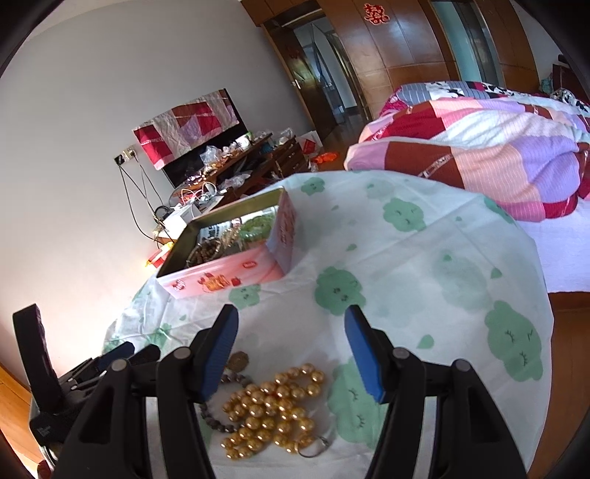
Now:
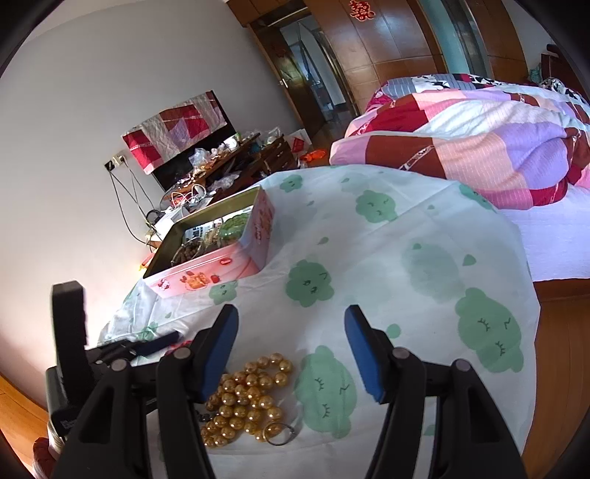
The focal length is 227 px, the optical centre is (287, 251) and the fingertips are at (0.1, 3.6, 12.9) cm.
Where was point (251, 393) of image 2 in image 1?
[282, 405]
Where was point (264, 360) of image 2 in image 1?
[295, 370]
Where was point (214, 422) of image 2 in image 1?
[239, 434]
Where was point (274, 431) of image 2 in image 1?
[306, 443]
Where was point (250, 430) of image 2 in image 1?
[279, 443]
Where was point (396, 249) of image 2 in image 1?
[426, 259]
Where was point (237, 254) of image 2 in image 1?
[263, 258]
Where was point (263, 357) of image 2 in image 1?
[293, 367]
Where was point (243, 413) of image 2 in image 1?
[272, 424]
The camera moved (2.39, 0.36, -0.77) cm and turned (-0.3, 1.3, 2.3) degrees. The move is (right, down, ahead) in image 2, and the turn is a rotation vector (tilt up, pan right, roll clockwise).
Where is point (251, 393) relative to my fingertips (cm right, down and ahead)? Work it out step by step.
Same point in image 1: (282, 405)
Lens distortion: too large to triangulate
Estimated depth ≈ 13.6 cm
Right of the camera ≈ -2.6 cm
Down from the camera ≈ 10.0 cm
Offset = (right, down, depth) − fingertips = (-2.6, 10.0, 13.6) − (0.1, 3.6, 12.9) = (-2.7, 6.4, 0.7) cm
Between the fingers? no
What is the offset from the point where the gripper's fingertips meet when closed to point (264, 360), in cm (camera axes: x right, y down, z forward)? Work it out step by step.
Same point in image 1: (295, 370)
Lens distortion: too large to triangulate
Estimated depth ≈ 16.1 cm
Right of the camera ≈ -1.8 cm
Down from the camera ≈ 8.5 cm
Offset = (right, down, depth) − fingertips = (-1.8, 8.5, 16.1) − (0.1, 3.6, 12.9) = (-1.9, 4.9, 3.2) cm
Between the fingers? no
